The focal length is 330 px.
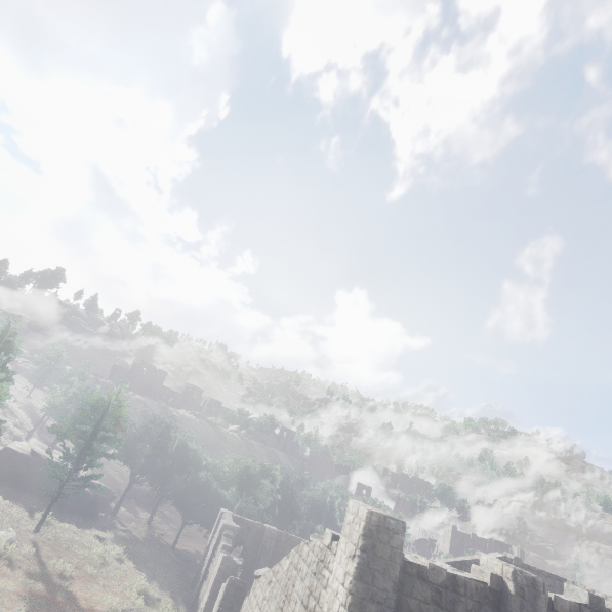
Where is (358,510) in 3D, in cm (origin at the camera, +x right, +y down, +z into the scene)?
(155, 608, 964)

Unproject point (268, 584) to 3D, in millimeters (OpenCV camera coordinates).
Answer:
(-1693, 12540, 14576)

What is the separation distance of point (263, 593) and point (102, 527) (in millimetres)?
27758

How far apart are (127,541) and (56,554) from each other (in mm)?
10661

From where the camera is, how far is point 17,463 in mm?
30299

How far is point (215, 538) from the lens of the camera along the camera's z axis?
28.9 meters

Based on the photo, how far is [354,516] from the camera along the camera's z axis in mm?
9710

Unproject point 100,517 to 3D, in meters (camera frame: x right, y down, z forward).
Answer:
(-21.47, 22.28, 34.28)

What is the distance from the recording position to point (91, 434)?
27244 millimetres

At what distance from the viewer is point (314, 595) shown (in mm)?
10610

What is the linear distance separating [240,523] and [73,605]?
15.7 metres

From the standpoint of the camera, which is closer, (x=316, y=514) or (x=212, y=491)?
(x=212, y=491)

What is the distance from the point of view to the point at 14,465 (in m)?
30.1

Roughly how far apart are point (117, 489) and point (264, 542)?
103ft

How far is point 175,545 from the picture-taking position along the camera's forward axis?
3944 cm

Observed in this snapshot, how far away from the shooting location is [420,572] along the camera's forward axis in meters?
9.41

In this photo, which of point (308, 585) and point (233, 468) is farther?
point (233, 468)

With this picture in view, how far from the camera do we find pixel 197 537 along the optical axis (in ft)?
156

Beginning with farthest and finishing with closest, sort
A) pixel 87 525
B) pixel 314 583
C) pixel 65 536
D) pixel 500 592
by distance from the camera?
pixel 87 525
pixel 65 536
pixel 314 583
pixel 500 592

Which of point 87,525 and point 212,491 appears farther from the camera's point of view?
point 212,491

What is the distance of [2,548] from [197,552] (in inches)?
1031

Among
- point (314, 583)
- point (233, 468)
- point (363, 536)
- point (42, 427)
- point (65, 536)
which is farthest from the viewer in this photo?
point (42, 427)

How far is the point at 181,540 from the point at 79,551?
2082 cm
